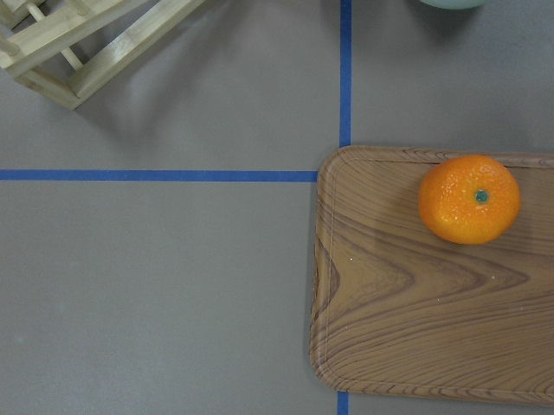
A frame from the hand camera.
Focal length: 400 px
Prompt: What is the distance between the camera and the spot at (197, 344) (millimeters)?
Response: 366 mm

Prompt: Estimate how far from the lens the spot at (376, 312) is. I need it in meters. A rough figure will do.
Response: 0.35 m

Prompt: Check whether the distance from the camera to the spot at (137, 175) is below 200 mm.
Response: no

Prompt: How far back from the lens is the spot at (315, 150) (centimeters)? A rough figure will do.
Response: 36 cm

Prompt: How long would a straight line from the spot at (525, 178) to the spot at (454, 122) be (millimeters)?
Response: 76 mm

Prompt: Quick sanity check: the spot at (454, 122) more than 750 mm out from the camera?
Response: no

